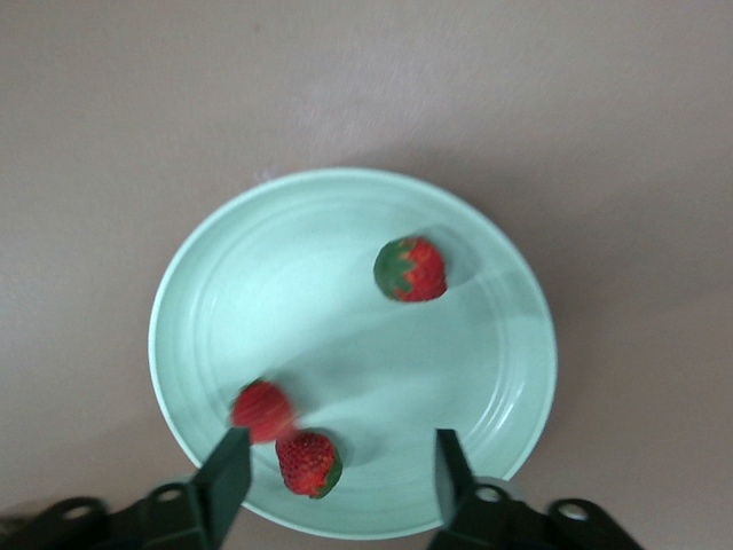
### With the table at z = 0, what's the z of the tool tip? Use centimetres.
7.9cm

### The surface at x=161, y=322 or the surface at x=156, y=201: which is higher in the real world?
The surface at x=161, y=322

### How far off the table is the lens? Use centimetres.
21.9cm

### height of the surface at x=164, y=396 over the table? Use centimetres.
2.6cm

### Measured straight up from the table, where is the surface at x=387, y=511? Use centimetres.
1.6cm

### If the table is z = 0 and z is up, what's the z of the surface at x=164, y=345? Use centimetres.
2.3cm

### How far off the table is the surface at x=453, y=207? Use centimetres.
2.4cm

